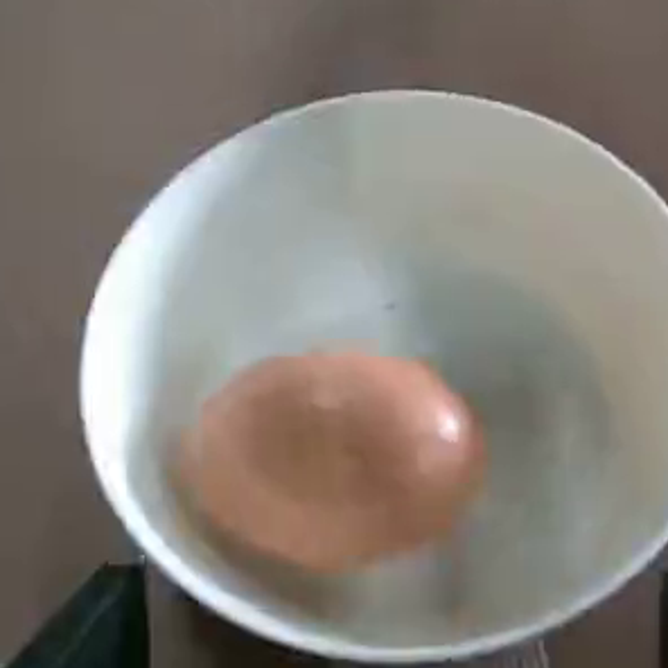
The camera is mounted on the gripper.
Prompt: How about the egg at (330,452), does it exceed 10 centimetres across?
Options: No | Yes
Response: No

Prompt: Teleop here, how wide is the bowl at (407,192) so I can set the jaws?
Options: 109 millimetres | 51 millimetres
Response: 109 millimetres

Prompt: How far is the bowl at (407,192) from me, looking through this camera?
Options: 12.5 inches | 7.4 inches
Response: 7.4 inches

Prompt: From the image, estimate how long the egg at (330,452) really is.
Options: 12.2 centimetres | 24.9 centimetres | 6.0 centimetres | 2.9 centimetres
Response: 6.0 centimetres

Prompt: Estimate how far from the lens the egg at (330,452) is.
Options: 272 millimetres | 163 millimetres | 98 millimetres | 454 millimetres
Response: 163 millimetres

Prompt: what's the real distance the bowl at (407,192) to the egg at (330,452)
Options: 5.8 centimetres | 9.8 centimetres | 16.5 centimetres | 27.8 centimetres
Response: 5.8 centimetres

